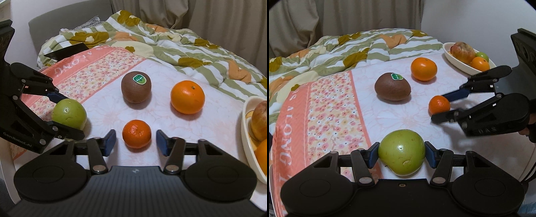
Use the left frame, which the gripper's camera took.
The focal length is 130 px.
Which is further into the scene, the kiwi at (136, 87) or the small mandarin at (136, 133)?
the kiwi
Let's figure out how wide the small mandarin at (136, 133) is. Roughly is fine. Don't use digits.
thirty-seven millimetres
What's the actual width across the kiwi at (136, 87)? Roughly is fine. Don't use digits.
fifty-one millimetres
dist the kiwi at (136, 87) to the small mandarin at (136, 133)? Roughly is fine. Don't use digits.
seventy-eight millimetres
